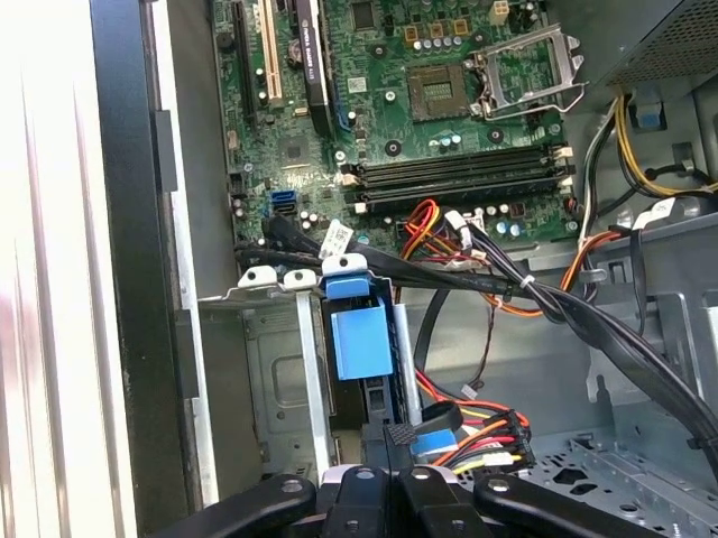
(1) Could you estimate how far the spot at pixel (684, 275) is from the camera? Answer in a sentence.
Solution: The range from the camera to the spot at pixel (684, 275) is 9 inches.
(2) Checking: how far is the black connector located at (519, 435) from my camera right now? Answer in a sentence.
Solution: Judging by eye, the black connector located at (519, 435) is 7 inches from the camera.
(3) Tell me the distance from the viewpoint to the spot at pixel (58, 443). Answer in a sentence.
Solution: Along the camera's viewing axis, the spot at pixel (58, 443) is 13 inches out.
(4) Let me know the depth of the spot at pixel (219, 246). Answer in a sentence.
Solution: In this image, the depth of the spot at pixel (219, 246) is roughly 10 inches.
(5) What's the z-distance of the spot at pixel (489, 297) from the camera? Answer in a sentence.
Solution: The camera sees the spot at pixel (489, 297) at a depth of 12 inches.
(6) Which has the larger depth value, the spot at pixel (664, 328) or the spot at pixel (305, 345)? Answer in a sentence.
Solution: Depth comparison of the spot at pixel (664, 328) and the spot at pixel (305, 345): the farther is the spot at pixel (664, 328).
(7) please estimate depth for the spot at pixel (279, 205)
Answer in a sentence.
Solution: Judging by eye, the spot at pixel (279, 205) is 12 inches from the camera.
